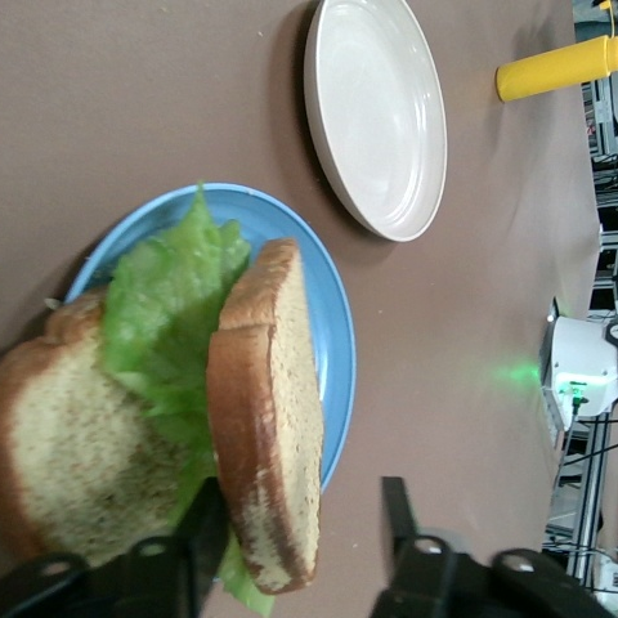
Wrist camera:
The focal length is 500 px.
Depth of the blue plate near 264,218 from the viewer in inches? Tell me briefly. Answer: The blue plate sits about 11.4 in away.
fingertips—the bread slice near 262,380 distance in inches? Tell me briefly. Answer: It measures 2.0 in.
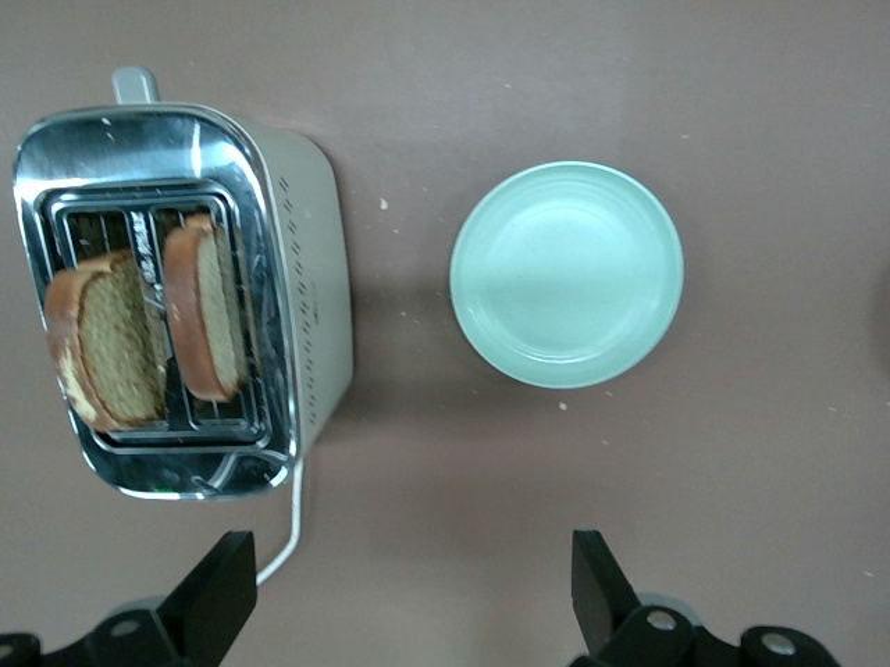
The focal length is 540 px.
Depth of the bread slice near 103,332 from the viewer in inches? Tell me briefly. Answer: The bread slice near 103,332 sits about 12.2 in away.
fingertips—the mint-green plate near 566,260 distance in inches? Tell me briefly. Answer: It measures 14.3 in.
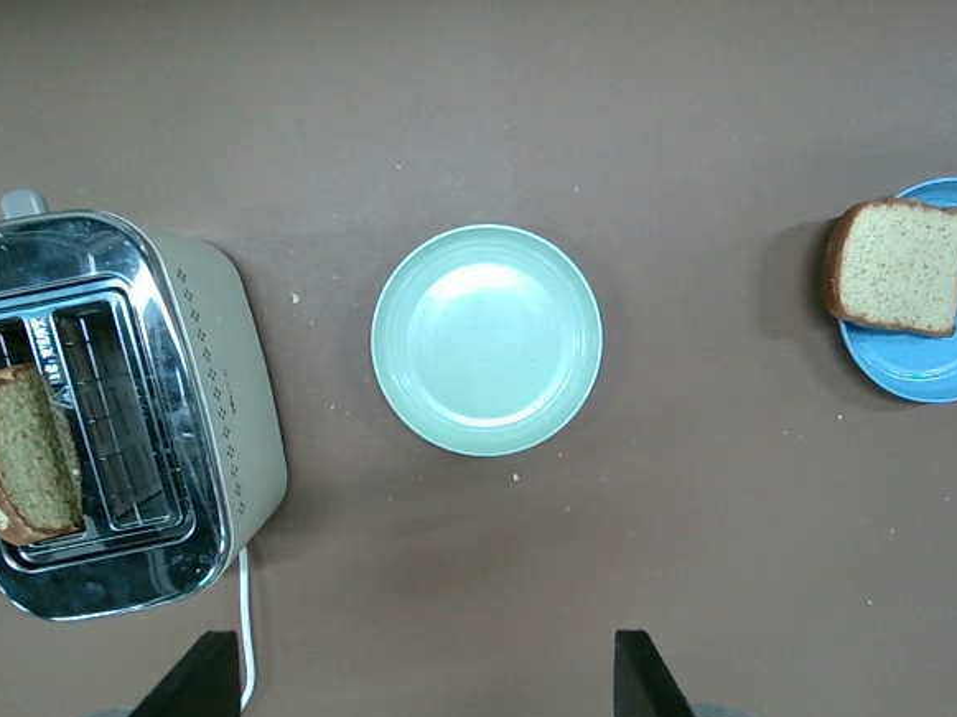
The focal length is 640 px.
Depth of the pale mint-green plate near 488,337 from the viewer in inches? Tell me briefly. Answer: The pale mint-green plate sits about 22.3 in away.
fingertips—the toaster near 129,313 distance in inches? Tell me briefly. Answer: It measures 12.2 in.
